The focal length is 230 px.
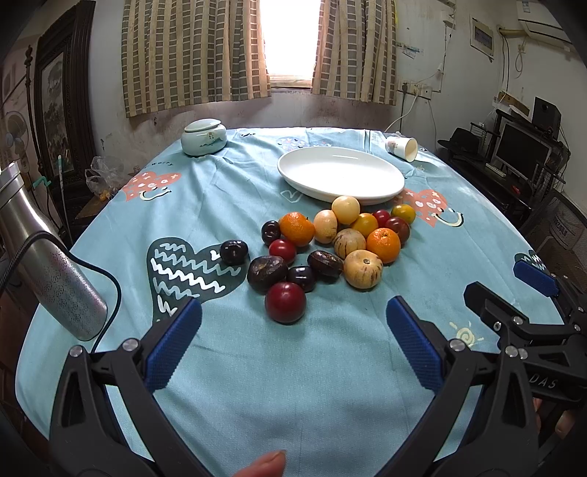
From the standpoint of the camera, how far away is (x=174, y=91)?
942 mm

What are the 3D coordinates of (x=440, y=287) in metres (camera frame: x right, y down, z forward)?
(0.188, 0.070, 0.239)

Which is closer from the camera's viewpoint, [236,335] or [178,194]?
[236,335]

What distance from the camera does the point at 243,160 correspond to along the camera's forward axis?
0.52 meters

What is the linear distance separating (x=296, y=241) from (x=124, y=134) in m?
1.49

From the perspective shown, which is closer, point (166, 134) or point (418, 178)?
point (418, 178)

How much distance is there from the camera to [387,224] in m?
0.30

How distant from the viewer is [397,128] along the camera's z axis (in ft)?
3.76

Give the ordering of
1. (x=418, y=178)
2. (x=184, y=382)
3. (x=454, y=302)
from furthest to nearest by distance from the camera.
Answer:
(x=418, y=178), (x=454, y=302), (x=184, y=382)

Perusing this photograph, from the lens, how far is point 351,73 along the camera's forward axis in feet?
2.84

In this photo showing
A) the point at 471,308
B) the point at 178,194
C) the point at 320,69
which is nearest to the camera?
the point at 471,308

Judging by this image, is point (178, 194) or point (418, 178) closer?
point (178, 194)

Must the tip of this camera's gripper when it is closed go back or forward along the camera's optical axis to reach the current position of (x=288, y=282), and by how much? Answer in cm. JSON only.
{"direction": "forward", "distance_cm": 8.4}

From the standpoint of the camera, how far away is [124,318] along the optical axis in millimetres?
195

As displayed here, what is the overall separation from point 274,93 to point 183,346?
126.0 cm

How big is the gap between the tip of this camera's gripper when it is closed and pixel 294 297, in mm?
78

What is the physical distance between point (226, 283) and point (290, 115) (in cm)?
113.7

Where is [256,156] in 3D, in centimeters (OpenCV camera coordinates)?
(-9.1, -19.2, 54.0)

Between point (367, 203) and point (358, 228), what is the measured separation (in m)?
0.07

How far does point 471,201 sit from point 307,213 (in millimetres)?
390

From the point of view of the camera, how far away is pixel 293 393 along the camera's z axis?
15.4 cm

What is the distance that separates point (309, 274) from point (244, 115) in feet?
3.81

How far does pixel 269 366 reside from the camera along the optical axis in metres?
0.17

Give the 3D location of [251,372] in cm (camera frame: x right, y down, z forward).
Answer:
(-3.6, 12.3, 16.8)

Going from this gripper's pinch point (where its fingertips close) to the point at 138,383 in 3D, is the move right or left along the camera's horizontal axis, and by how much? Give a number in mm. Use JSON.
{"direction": "left", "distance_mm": 47}

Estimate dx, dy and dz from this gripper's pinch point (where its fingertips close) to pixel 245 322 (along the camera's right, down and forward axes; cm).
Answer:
(-4.7, 5.4, 7.6)

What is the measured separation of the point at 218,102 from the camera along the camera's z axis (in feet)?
3.47
